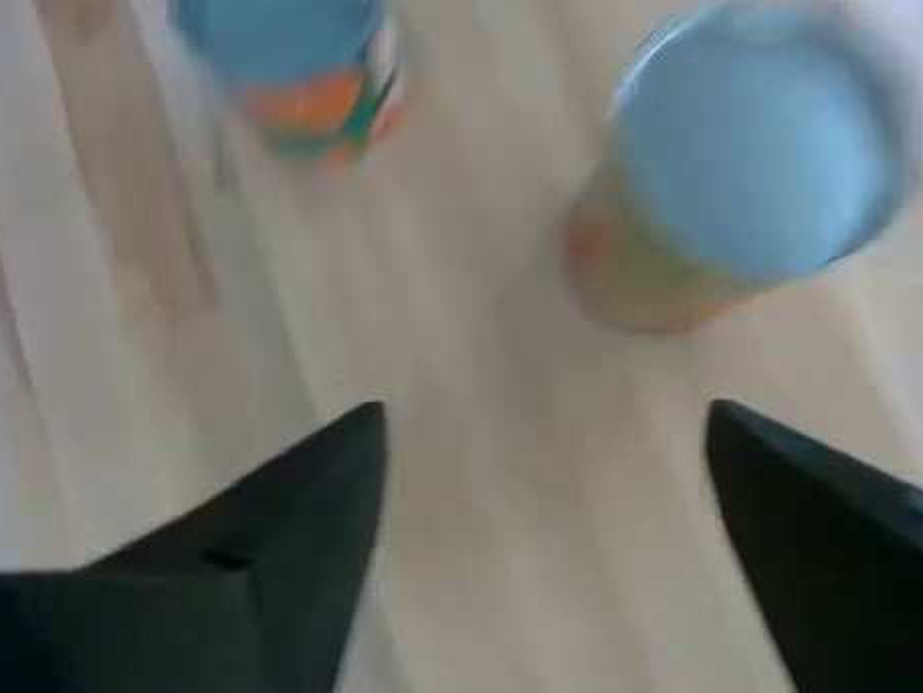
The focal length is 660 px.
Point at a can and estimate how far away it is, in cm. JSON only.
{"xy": [754, 170], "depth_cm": 14.6}
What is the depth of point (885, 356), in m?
0.28
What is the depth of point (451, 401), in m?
0.26
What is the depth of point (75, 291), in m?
0.28
